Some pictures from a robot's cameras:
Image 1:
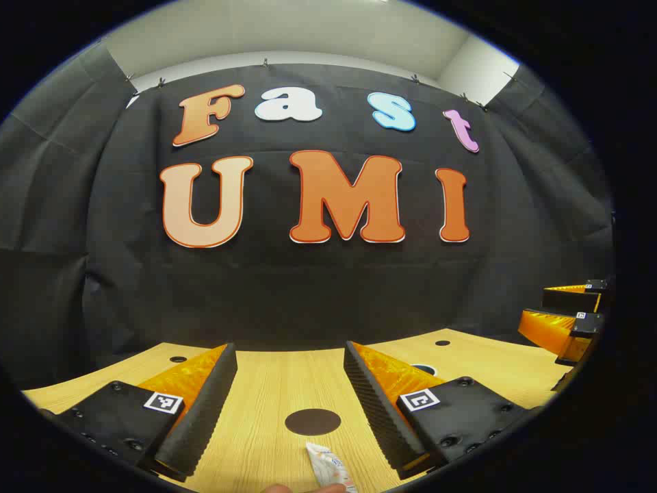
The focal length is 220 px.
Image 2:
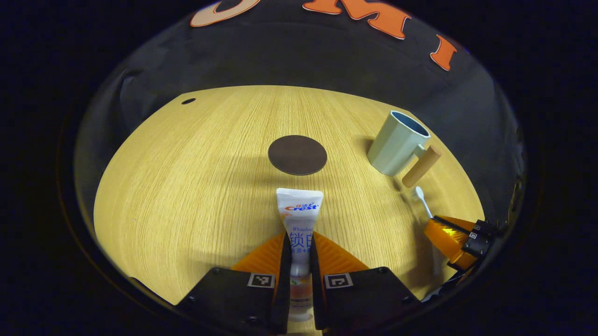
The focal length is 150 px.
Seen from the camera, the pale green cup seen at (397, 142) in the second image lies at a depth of 18.9 cm.
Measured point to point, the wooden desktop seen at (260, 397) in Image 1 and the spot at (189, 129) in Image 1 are 85.1 cm apart.
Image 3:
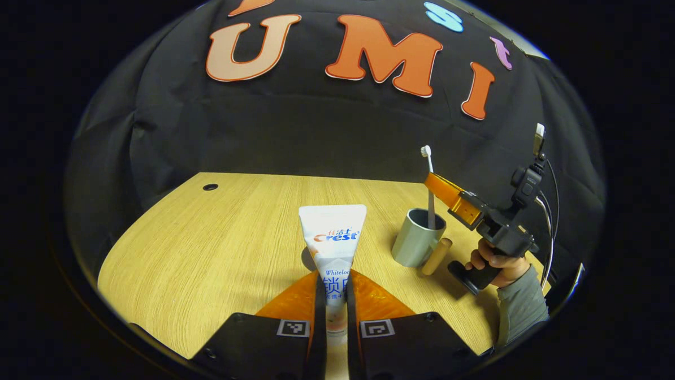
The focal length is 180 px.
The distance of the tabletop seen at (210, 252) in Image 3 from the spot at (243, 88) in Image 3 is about 48.3 cm.
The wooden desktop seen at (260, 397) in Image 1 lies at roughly 31.6 cm from the camera.
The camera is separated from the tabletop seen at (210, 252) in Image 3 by 27.0 cm.
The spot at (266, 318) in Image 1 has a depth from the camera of 55.4 cm.
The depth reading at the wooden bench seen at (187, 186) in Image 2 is 18.7 cm.
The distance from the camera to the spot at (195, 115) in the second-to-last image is 31.9 cm.
